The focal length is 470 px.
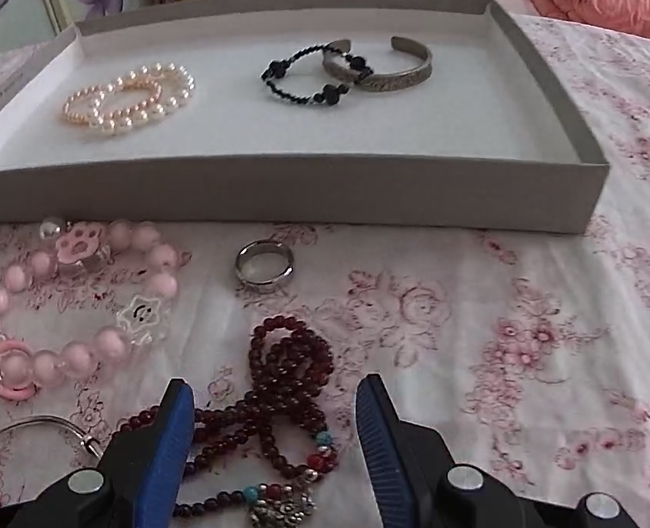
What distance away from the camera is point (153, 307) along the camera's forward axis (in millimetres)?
151

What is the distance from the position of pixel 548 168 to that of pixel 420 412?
0.092 m

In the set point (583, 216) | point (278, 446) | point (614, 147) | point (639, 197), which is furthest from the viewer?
point (614, 147)

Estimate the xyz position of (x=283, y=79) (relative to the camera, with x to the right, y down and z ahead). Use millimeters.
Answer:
(-23, -108, 264)

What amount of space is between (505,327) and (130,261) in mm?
141

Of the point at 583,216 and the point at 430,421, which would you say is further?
the point at 583,216

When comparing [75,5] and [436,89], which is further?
[75,5]

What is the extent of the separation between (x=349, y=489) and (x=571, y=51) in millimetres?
337

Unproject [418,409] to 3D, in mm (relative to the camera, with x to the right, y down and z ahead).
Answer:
(28, 42, 132)

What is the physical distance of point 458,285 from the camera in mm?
161

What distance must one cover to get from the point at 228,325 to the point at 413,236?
0.075 meters

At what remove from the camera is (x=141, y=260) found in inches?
6.95

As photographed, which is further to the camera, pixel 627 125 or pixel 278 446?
pixel 627 125

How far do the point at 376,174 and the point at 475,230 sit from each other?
0.158 feet

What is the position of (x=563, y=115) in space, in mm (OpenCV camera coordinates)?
(109, -67, 188)

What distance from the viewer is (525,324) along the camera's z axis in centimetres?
14.9

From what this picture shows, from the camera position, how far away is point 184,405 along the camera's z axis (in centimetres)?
10.6

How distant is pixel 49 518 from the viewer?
0.059m

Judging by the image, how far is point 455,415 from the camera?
0.426ft

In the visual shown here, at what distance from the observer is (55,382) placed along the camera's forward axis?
13.7cm

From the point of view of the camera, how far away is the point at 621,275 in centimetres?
15.9

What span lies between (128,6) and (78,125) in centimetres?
188.3

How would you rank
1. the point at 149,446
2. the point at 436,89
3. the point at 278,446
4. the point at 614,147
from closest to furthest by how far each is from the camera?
the point at 149,446 < the point at 278,446 < the point at 614,147 < the point at 436,89
